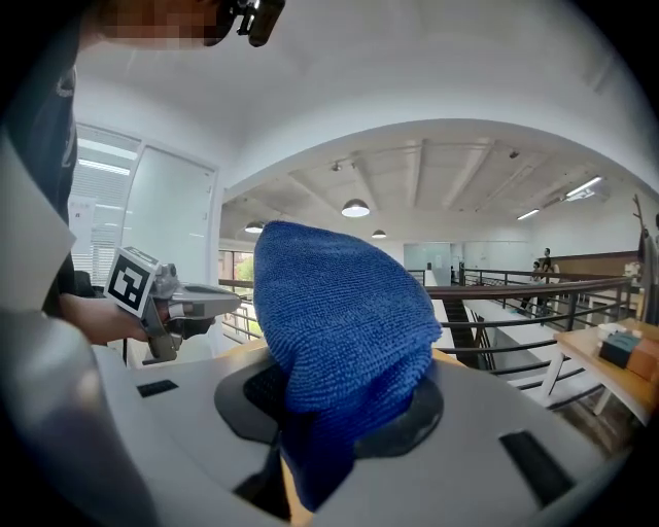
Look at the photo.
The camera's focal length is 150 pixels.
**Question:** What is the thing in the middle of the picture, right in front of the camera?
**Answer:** It is a blue textured cloth, bunched up and hanging down.

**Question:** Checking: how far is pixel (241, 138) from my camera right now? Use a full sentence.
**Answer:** From the viewpoint of this photo, pixel (241, 138) is 1.63 m away.

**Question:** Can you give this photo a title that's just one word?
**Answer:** Gripped

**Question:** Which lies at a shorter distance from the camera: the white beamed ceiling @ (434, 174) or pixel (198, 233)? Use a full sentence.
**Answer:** Between the white beamed ceiling @ (434, 174) and pixel (198, 233), the one more in the foreground is pixel (198, 233).

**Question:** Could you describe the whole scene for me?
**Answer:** A blue cloth is held up close to the camera by a grey gripper with dark pads, in a bright indoor space with white walls and a white ceiling. On the left, a person partly in view has a hand on another device marked with a black-and-white square pattern. Behind them are curved railings, hanging lamps, and a wooden-topped table on the right with some boxy items on it.

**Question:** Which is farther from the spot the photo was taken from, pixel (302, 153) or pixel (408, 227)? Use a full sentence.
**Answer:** When pixel (302, 153) and pixel (408, 227) are compared by camera distance, the farther is pixel (408, 227).

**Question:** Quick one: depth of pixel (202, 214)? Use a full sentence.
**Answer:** Relative to the camera, pixel (202, 214) sits at a depth of 1.35 m.

